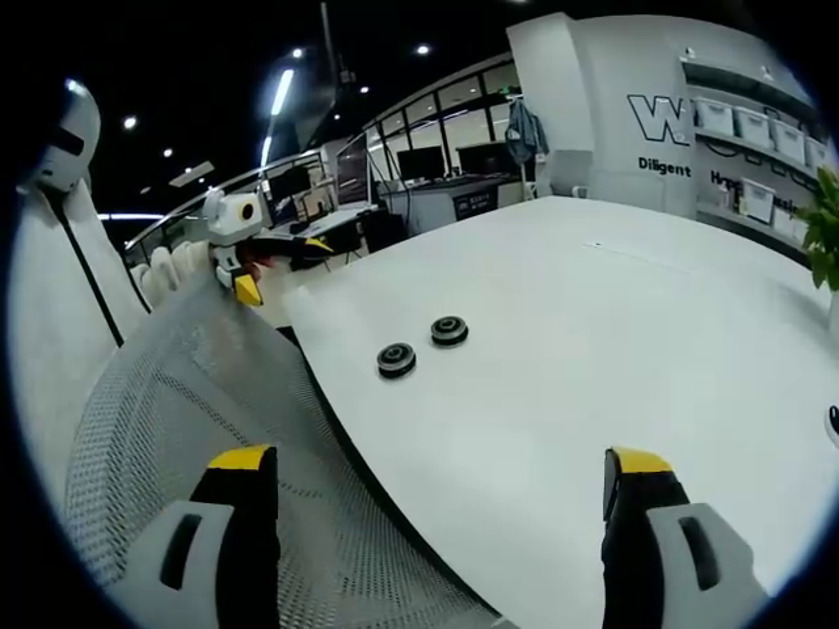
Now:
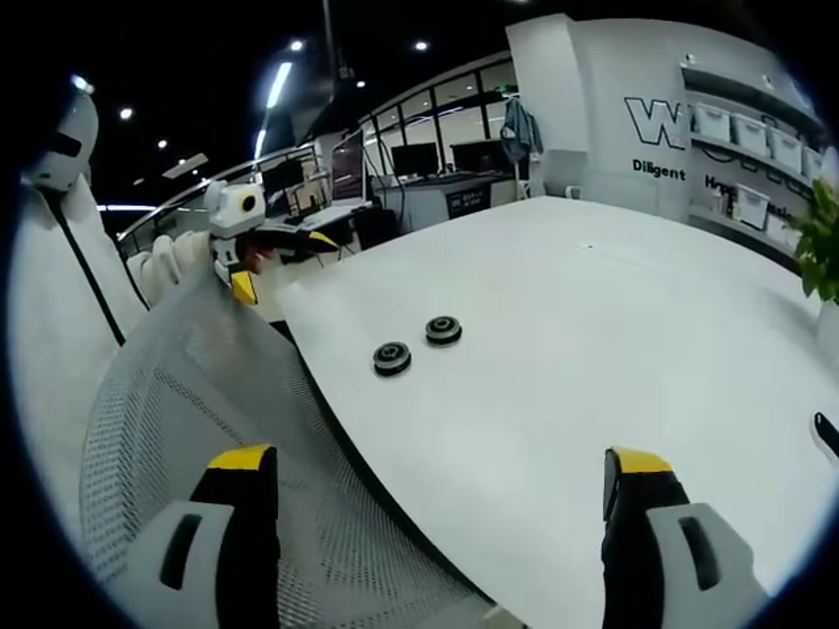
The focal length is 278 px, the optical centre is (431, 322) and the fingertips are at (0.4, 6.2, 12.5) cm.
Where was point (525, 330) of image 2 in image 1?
[532, 329]
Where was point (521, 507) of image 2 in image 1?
[527, 511]
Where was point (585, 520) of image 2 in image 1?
[586, 521]
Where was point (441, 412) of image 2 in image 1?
[446, 414]
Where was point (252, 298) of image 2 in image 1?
[257, 299]
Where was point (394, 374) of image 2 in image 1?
[399, 376]
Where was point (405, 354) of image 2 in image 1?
[410, 355]
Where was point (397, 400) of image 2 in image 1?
[402, 402]
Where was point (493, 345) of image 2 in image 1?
[499, 345]
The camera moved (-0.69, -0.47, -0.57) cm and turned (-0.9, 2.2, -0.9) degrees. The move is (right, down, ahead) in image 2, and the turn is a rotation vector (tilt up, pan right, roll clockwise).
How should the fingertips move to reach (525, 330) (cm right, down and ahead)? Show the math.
Same point in image 1: (532, 329)
Lens distortion: small
Without the rotation = (532, 329) rotated by (0.9, -2.2, 0.9) degrees = (520, 326)
Shift in x = 520 - 525 = -5 px, too small to triangulate
Depth by eye ~ 33.6 cm
Right of the camera ~ 11.8 cm
Down from the camera ~ 1.1 cm
From the fingertips = (right, down, depth) - fingertips = (11.8, 1.1, 33.6) - (0.4, 6.2, 12.5) = (11.4, -5.1, 21.1) cm
If I closed now, would that point be between the fingertips? no
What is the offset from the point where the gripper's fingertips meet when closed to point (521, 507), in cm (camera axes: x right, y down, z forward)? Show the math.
Same point in image 1: (527, 511)
Lens distortion: too large to triangulate
Depth by eye ~ 16.1 cm
Right of the camera ~ 6.5 cm
Down from the camera ~ 13.5 cm
From the fingertips = (right, down, depth) - fingertips = (6.5, 13.5, 16.1) - (0.4, 6.2, 12.5) = (6.1, 7.3, 3.6) cm
If I closed now, would that point be between the fingertips? no
